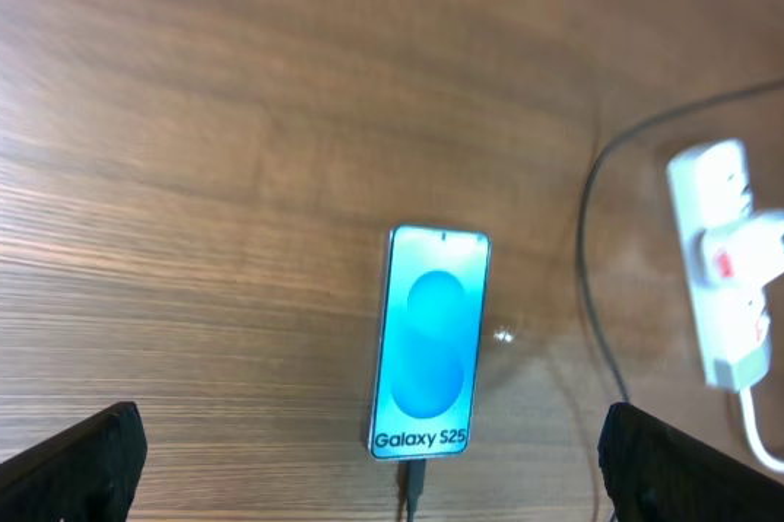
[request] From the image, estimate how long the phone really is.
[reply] 14.6 cm
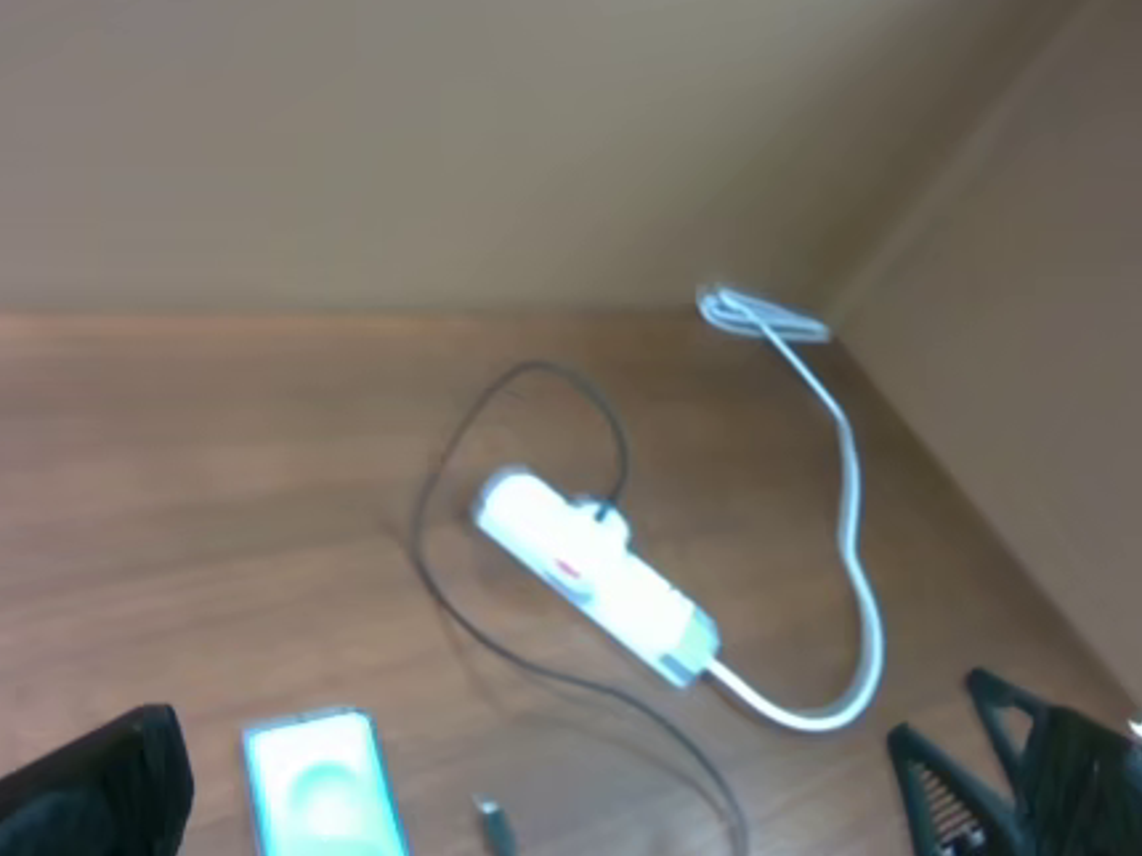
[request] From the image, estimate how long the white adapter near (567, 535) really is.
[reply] 21.6 cm
